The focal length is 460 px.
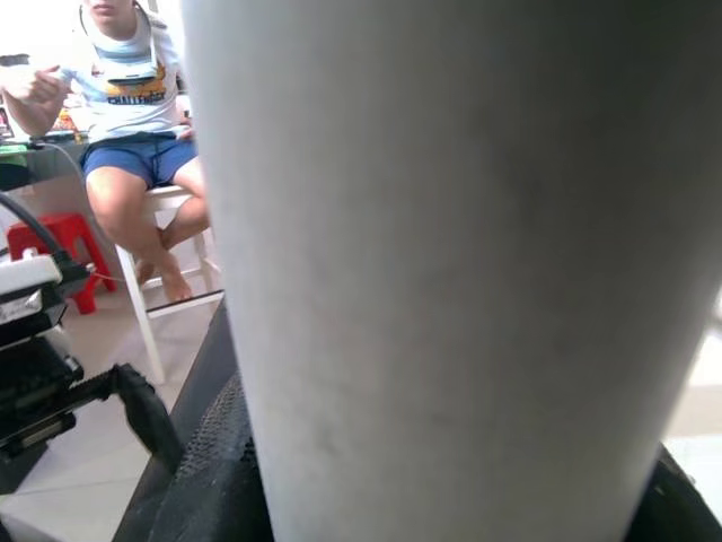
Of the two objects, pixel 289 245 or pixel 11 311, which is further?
pixel 11 311

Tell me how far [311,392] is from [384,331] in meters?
0.013

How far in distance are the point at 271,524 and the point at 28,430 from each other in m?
0.223

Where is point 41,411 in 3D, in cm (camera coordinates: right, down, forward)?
(-16.3, 7.2, 23.1)

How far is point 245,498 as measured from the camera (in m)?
0.064

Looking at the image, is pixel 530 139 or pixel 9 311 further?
pixel 9 311

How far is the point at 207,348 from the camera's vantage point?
0.348 meters

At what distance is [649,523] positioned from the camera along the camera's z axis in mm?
63

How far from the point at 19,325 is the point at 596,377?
0.837ft

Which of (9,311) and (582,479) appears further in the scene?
(9,311)

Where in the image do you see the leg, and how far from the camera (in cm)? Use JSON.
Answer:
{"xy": [451, 271], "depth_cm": 4.6}

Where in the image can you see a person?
[130,102]

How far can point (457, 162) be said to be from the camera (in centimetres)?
4.3

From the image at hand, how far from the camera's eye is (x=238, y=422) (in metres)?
0.070

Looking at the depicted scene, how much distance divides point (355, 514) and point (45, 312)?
0.223m

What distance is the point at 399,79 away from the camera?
0.041 m

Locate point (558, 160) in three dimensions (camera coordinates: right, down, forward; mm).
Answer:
(18, -10, 42)

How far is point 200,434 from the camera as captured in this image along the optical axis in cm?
7.0

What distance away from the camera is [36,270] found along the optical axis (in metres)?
0.220

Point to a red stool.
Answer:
(45, 243)
